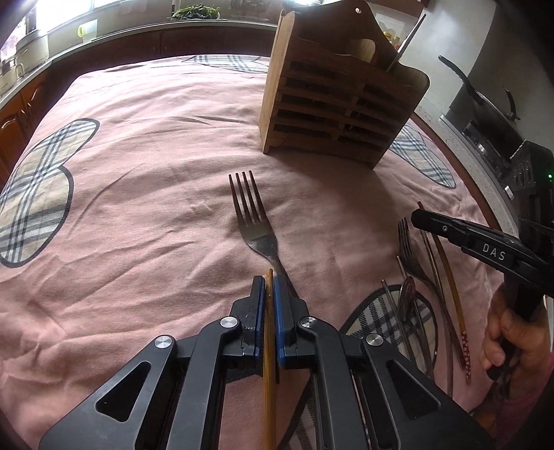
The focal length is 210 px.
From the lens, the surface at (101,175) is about 5.6 inches away.
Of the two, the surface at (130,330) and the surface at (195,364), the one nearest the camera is the surface at (195,364).
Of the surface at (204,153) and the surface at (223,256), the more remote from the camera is the surface at (204,153).
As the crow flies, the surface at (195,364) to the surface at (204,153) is 6.8 inches.
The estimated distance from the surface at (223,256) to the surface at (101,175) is 5.3 inches.
